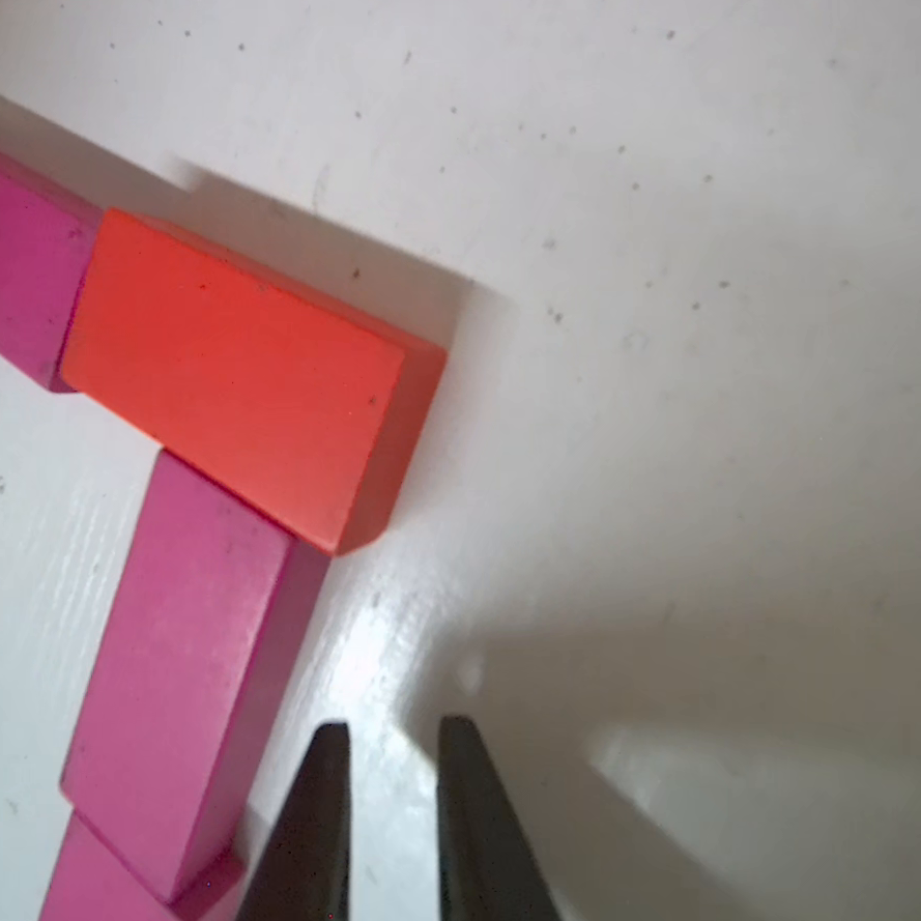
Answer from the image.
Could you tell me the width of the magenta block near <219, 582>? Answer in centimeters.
approximately 3.0 cm
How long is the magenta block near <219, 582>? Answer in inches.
approximately 2.4 in
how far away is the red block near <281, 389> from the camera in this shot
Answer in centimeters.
approximately 9.4 cm
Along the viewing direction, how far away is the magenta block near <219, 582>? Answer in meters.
approximately 0.102 m
